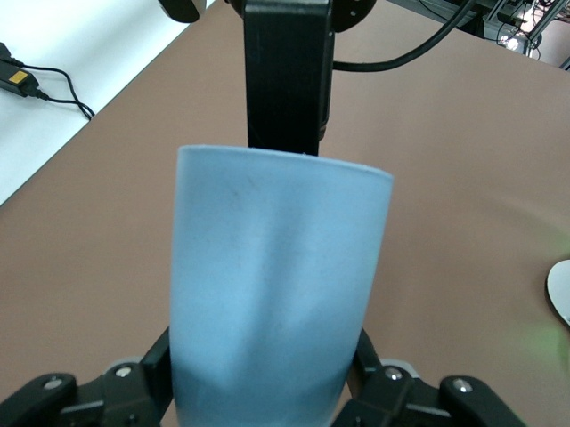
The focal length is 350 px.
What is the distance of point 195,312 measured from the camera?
0.118 m

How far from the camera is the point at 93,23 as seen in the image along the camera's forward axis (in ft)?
2.649

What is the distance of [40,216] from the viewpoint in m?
0.579

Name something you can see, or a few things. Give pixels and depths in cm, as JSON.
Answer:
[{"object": "cup", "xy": [277, 285], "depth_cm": 10.8}]

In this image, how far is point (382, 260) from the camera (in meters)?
0.615

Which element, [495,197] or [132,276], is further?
[495,197]

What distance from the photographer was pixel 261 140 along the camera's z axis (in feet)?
0.461

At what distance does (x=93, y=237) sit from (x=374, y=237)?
576mm

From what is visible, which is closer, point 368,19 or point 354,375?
point 354,375

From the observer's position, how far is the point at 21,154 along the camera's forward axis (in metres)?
0.630

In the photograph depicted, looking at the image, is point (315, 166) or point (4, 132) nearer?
point (315, 166)

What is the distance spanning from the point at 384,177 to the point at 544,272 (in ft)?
2.302

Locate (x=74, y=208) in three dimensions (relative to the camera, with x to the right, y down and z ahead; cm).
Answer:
(-36.9, -1.5, 59.3)

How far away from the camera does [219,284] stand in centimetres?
11.1

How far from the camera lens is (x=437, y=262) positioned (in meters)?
0.624

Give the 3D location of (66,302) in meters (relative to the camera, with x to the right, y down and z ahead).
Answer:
(-0.338, 0.131, 0.523)

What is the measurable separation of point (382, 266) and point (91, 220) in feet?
1.676

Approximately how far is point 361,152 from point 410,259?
0.794 ft
